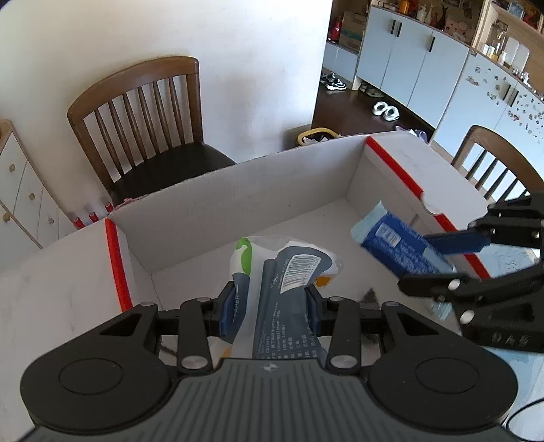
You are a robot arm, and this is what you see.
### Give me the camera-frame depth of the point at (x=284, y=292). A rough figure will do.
0.13 meters

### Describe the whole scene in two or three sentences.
A white box with red edges sits open on a pale surface, with a crinkly plastic-wrapped item inside it and black robotic gripper parts in front. Another black robotic hand on the right holds a small pale grey-blue packet over the box. Wooden chairs, light-coloured cabinets and some shoes on a dark floor can be seen in the background.

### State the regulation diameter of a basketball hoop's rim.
A regulation basketball rim is 18 inches (about 46 cm) in diameter.

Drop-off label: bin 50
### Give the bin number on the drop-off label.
Bin 50

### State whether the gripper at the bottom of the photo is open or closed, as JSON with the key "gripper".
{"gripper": "closed"}

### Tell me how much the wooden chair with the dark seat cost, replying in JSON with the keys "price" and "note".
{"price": null, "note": "The photo doesn't show what the chair cost, so I can't tell."}

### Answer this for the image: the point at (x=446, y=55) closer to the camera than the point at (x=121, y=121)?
no

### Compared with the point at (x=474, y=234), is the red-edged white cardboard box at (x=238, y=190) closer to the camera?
no

